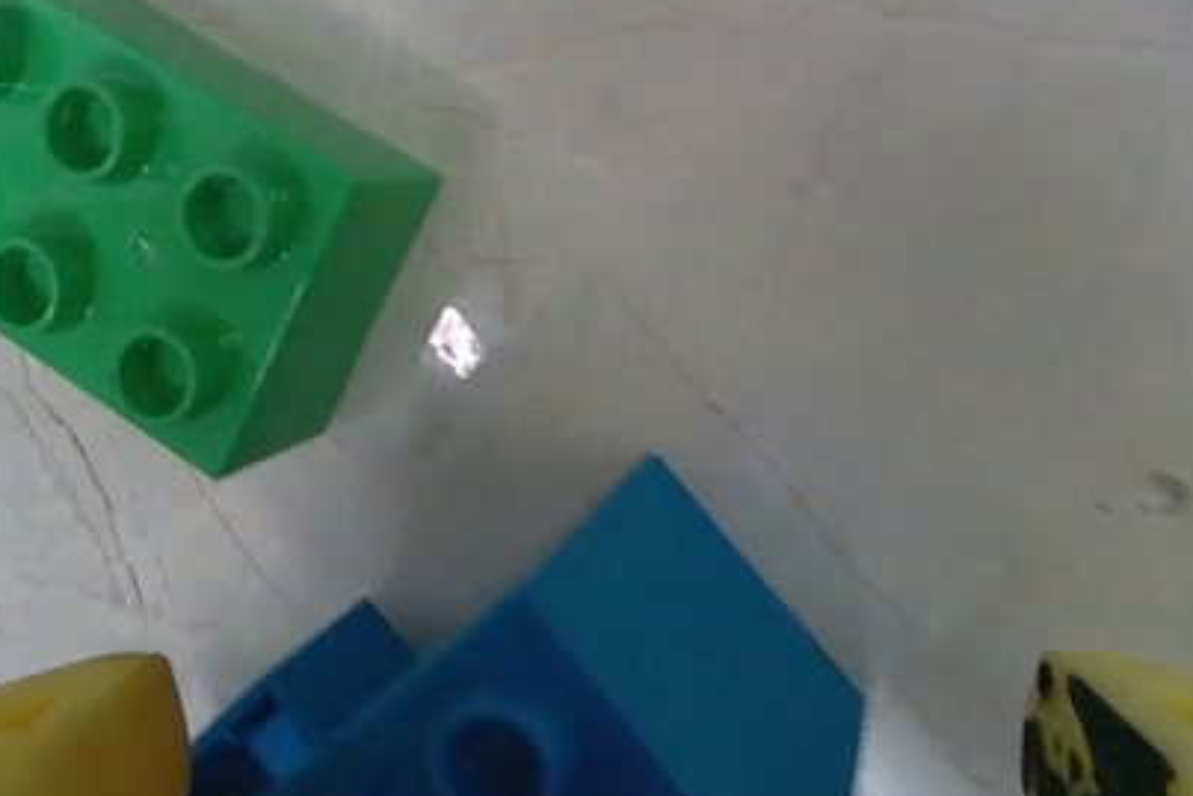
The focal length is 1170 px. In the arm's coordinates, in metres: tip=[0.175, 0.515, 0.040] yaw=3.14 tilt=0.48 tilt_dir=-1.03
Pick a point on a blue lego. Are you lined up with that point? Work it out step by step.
Blue lego: pixel (602, 788)
Where the gripper would land: (602, 715)
Error right in the picture ≈ 0.002 m
Error up in the picture ≈ -0.001 m
Picture right, in the arm's axes = (cos(yaw), sin(yaw)) = (cos(3.14), sin(3.14)) = (-1.000, 0.002)
Picture up, in the arm's axes = (-sin(yaw), cos(yaw)) = (-0.002, -1.000)
Move = error right · picture right + error up · picture up = 0.002 · (-1.000, 0.002) + (-0.001) · (-0.002, -1.000) = (-0.002, 0.001) m
Target = tip + move = (0.175, 0.515) + (-0.002, 0.001) = (0.173, 0.516) m
Distance to move = √((-0.002)² + 0.001²) = 0.002 m
Lined up (within 0.02 m)? 0.002 < 0.02, so yes
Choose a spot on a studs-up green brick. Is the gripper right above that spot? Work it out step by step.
Studs-up green brick: pixel (113, 190)
Where the gripper would land: (602, 715)
Error right in the picture ≈ -0.048 m
Error up in the picture ≈ 0.043 m
Picture right, in the arm's axes = (cos(yaw), sin(yaw)) = (cos(3.14), sin(3.14)) = (-1.000, 0.002)
Picture up, in the arm's axes = (-sin(yaw), cos(yaw)) = (-0.002, -1.000)
Move = error right · picture right + error up · picture up = -0.048 · (-1.000, 0.002) + 0.043 · (-0.002, -1.000) = (0.048, -0.043) m
Target = tip + move = (0.175, 0.515) + (0.048, -0.043) = (0.223, 0.472) m
Distance to move = √(0.048² + (-0.043)²) = 0.064 m
Lined up (within 0.02 m)? 0.064 ≥ 0.02, so no
